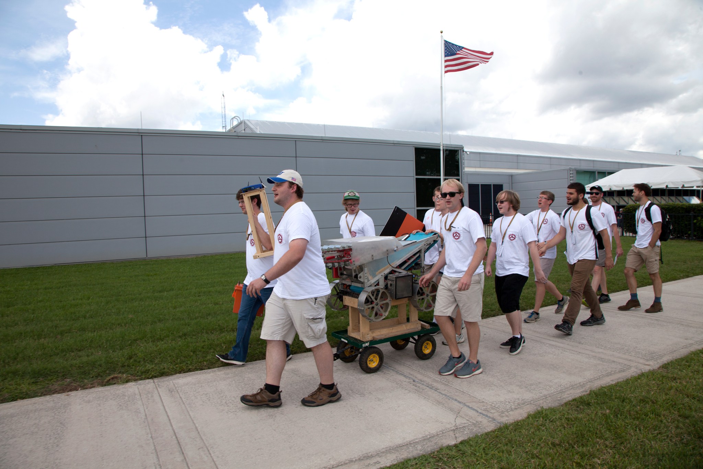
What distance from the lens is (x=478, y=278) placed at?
4.29 metres

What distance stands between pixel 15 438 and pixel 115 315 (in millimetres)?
3674

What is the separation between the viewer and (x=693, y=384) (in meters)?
3.69

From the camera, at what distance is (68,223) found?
14.0 m

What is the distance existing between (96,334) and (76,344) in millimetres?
400

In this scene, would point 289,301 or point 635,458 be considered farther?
point 289,301

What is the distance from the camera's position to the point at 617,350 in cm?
481

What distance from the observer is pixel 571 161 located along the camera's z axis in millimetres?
41531

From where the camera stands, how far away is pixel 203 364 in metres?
4.56

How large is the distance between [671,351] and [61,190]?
15.8m

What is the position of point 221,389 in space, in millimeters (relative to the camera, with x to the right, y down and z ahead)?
(-1176, 1401, 3951)

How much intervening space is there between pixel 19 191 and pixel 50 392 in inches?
491

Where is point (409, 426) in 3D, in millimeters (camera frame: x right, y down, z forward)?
(426, 1411, 3225)

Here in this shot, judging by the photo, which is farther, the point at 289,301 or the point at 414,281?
the point at 414,281

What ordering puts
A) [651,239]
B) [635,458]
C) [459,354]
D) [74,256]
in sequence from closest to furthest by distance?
[635,458] < [459,354] < [651,239] < [74,256]

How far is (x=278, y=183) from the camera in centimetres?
360

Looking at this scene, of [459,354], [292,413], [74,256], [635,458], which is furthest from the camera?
[74,256]

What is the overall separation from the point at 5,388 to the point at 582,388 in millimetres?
5115

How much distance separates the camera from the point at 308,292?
3.52 m

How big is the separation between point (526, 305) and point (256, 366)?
448 cm

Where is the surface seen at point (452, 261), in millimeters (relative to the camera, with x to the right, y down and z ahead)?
(992, 264, 4309)

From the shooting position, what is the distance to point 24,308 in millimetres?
7207
